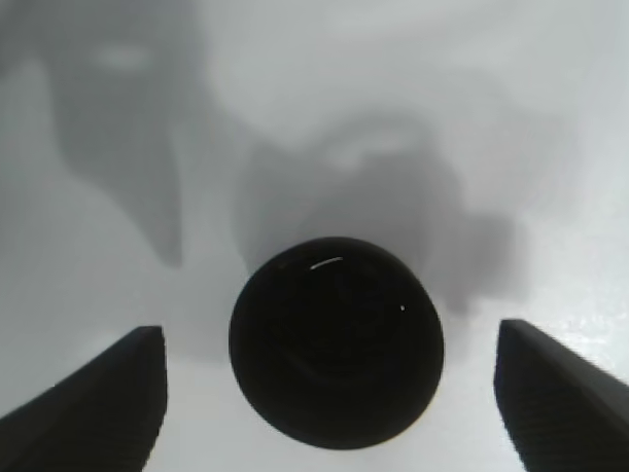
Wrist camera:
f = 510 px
The depth of pixel column 517, row 284 is 143 millimeters.
Pixel column 564, row 356 sits 97 millimeters from the camera.
Seen from the camera, pixel column 197, row 73 lies at a depth of 137 millimeters.
From the viewpoint of this photo, pixel column 115, row 135 is 142 millimeters away.
By my estimate, pixel column 29, row 196 is 146 millimeters from the camera.
Along the camera's viewing axis, pixel column 305, row 108 is 138 millimeters out.
The straight-line distance between pixel column 564, row 356 and pixel column 115, row 135 is 121 millimeters.
